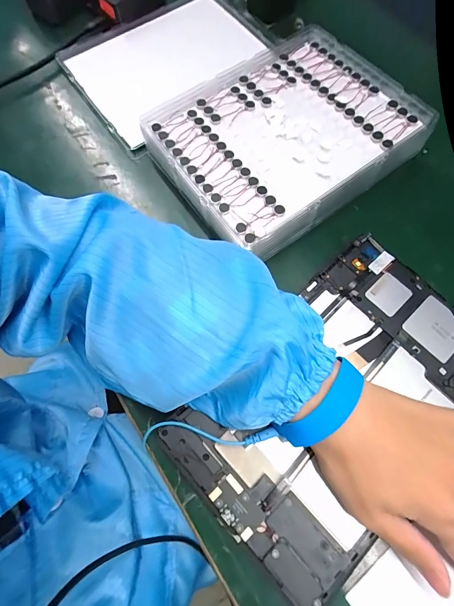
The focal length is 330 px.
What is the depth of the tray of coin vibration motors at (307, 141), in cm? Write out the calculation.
Endpoints: (188, 203), (378, 68)
Actual span ~ 22.4 cm
Span in the image = sqrt((378 - 188)**2 + (203 - 68)**2) = 233 px
Distance = focal length * actual span / span in the image = 330 * 22.4 / 233 = 31.7 cm
